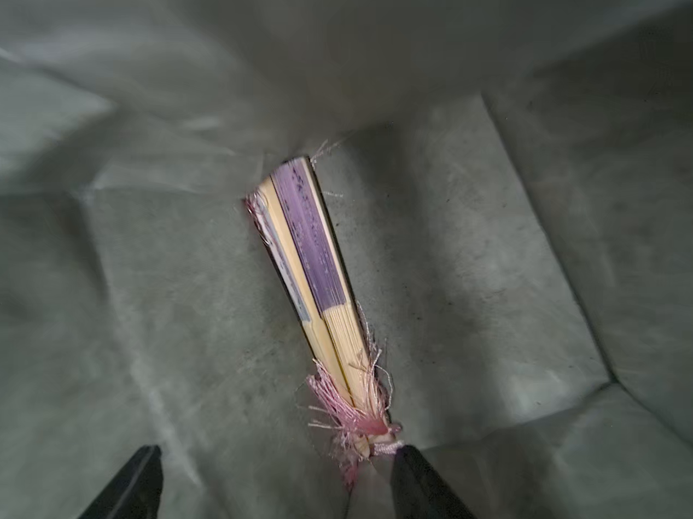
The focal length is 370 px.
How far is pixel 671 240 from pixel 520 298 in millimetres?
89

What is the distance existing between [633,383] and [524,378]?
2.05 inches

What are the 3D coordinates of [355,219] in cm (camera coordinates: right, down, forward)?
(0.4, -2.7, 27.8)

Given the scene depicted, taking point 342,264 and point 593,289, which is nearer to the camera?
point 593,289

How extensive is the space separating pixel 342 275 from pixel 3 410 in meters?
0.201

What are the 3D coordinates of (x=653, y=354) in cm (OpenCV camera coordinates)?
(14.8, 4.4, 21.4)

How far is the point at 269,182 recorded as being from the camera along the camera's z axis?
0.255m

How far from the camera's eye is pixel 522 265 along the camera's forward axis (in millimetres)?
260

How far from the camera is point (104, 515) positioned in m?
0.062

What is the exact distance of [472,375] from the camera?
27.5cm

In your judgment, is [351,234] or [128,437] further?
[351,234]

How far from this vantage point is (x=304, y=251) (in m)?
0.263

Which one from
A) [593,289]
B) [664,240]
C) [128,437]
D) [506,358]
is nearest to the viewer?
[128,437]

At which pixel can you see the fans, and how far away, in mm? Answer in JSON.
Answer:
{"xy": [309, 266], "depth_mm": 264}

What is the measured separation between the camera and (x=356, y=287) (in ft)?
0.923

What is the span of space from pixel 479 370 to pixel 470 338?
21 mm

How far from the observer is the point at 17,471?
0.348 ft

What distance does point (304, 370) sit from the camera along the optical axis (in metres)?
0.260
